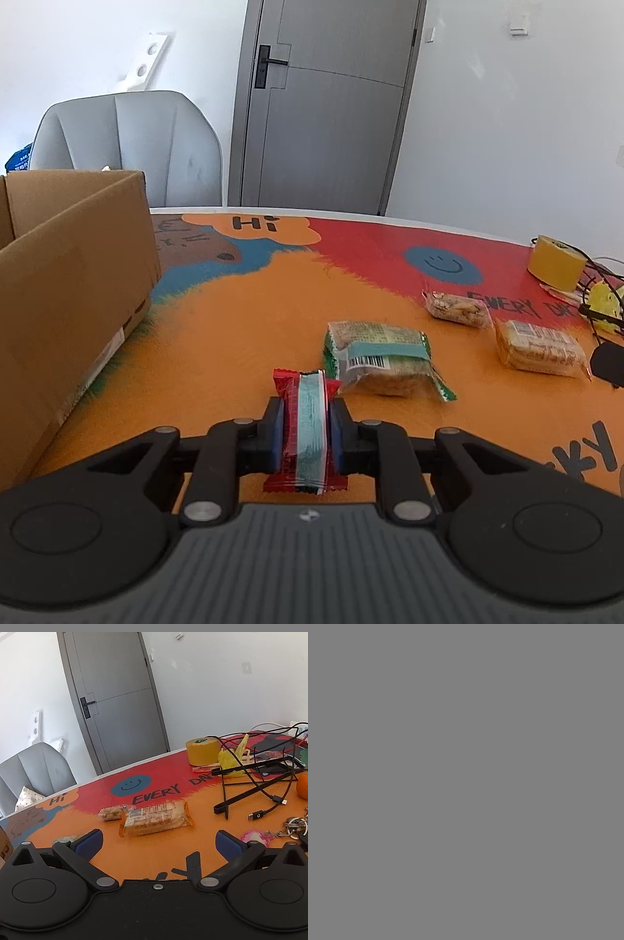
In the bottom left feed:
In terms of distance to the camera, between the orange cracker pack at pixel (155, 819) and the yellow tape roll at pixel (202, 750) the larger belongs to the yellow tape roll.
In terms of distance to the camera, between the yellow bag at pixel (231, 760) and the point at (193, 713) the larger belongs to the point at (193, 713).
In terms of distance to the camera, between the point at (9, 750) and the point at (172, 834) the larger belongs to the point at (9, 750).
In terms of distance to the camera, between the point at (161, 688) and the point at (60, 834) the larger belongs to the point at (161, 688).
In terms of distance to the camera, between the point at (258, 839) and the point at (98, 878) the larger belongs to the point at (258, 839).
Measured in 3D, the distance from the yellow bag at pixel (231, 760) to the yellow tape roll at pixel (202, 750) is 75mm.
